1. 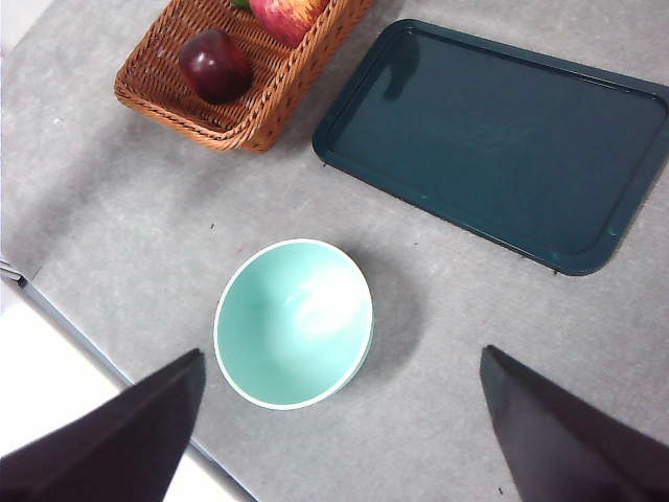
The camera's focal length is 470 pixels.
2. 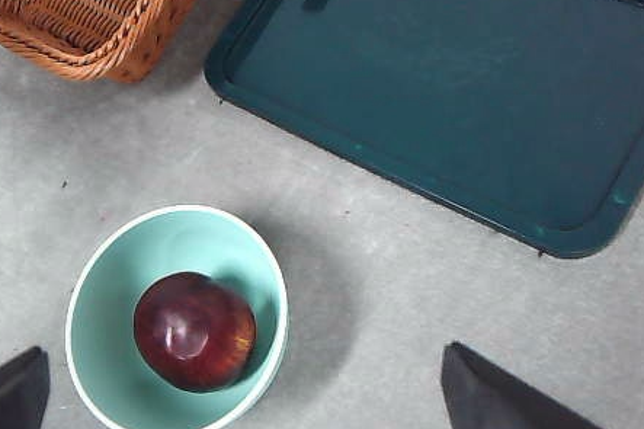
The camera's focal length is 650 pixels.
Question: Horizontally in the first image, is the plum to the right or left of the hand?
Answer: left

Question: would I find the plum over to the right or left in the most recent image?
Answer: left

